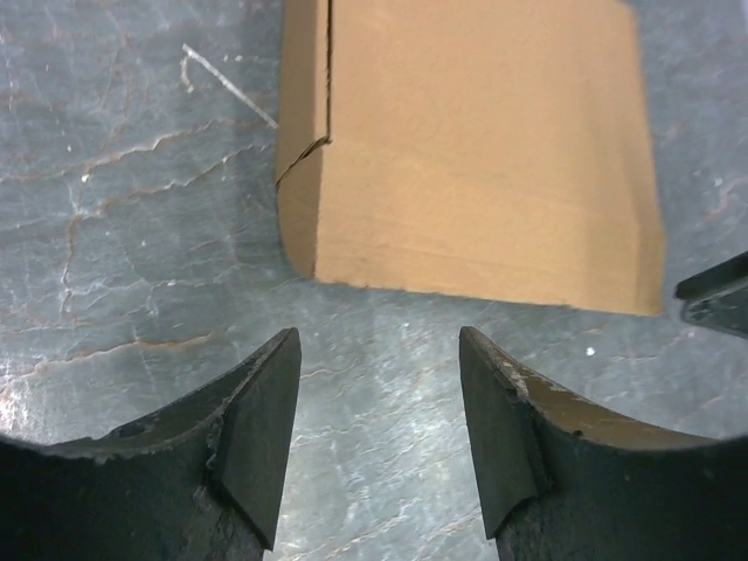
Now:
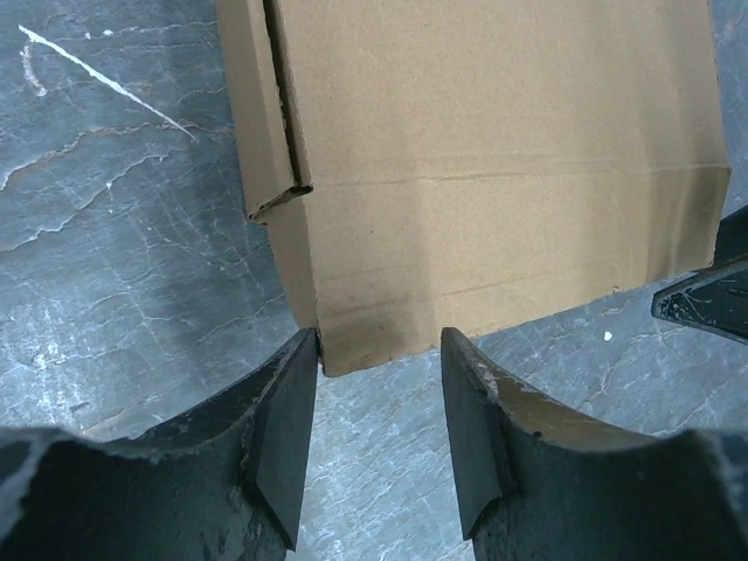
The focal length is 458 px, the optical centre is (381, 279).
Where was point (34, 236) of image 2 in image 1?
[168, 186]
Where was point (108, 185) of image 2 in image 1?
[224, 159]
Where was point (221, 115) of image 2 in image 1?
hidden
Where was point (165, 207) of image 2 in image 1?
[261, 183]
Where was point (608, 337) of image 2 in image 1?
[590, 352]
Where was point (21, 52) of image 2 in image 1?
[181, 61]
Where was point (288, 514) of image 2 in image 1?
on the gripper
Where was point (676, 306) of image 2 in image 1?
moved
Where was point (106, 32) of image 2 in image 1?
[238, 57]
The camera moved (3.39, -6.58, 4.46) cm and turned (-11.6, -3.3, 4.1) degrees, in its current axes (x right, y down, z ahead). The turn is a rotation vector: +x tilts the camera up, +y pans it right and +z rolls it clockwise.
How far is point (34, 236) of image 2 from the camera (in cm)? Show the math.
Match in image 1: (168, 186)
Lens distortion: small
Without the rotation = (168, 186) rotated by (11.6, 3.3, -4.1) degrees = (178, 103)
Disparity in x = 178 − 34 = 144 px
Pixels from centre = 178 − 381 = -203 px
Depth = (focal length × move right − pixels from centre × move ahead) / disparity = (458 × 3.39 − (-203) × 4.46) / 144 = (1552.62 − (-905.38)) / 144 = 2458 / 144 = 17.1 cm
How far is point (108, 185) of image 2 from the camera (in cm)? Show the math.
Match in image 1: (224, 159)
Lens distortion: small
Without the rotation = (224, 159) rotated by (11.6, 3.3, -4.1) degrees = (230, 68)
Disparity in x = 230 − 108 = 122 px
Pixels from centre = 230 − 381 = -151 px
Depth = (focal length × move right − pixels from centre × move ahead) / disparity = (458 × 3.39 − (-151) × 4.46) / 122 = (1552.62 − (-673.46)) / 122 = 2226.08 / 122 = 18.2 cm
